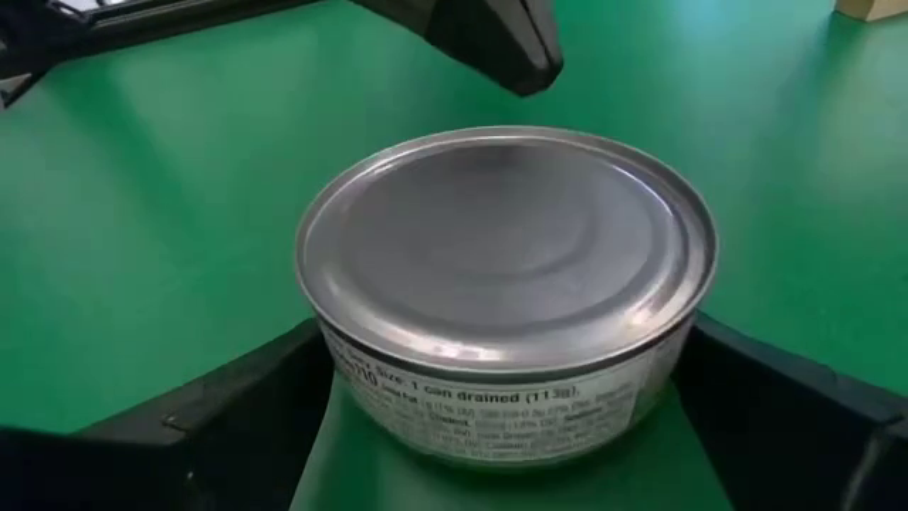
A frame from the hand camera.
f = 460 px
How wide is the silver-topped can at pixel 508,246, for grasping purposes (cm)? ~6.8cm.
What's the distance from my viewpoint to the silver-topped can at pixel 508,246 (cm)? ~8.7cm.
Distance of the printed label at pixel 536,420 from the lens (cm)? ~7.6cm.
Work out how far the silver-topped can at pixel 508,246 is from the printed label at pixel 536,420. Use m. ~0.031m.
